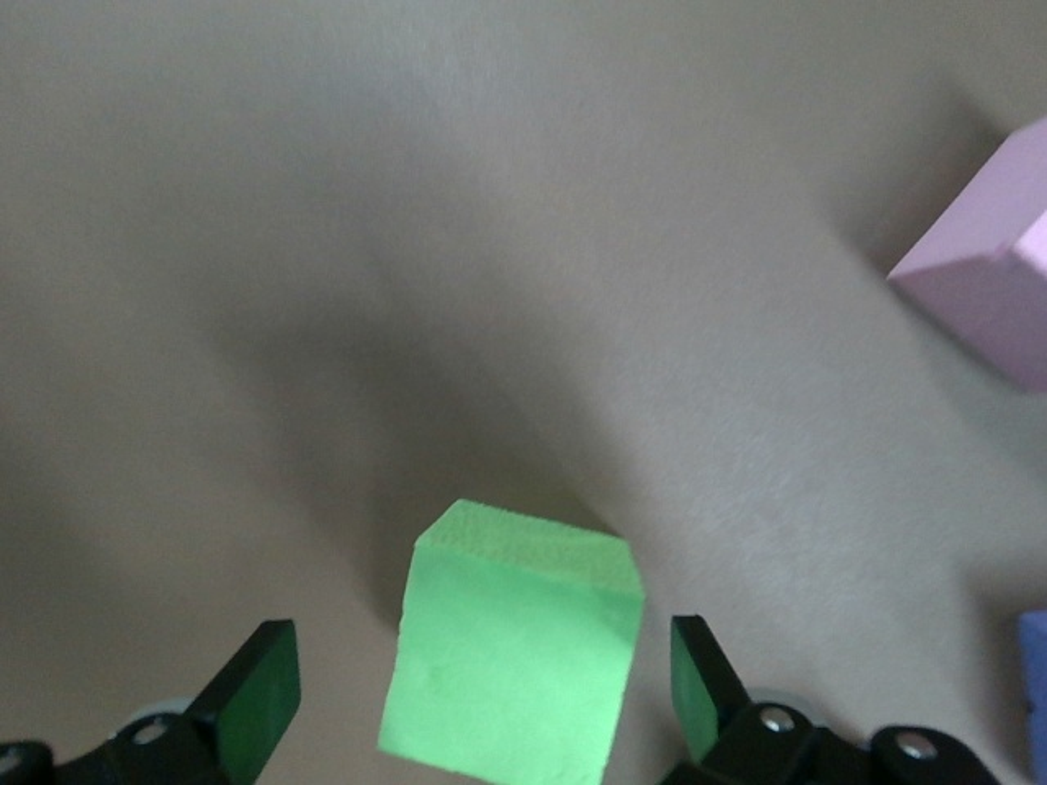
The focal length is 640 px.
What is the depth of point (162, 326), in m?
0.23
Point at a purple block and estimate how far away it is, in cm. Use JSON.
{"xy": [975, 270], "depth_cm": 16.6}
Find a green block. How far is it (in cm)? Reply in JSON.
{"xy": [521, 605], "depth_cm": 16.0}
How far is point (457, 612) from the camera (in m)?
0.16
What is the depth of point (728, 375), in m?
0.21
